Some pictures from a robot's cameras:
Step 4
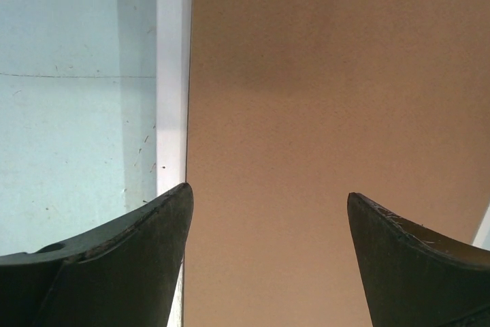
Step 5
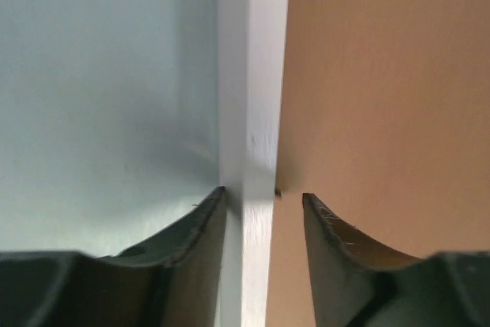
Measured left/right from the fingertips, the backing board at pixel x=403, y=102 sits 8.5 centimeters right.
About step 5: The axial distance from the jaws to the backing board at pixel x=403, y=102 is 6.4 centimeters.
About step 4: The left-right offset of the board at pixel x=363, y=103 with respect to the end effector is 6.8 centimeters right.
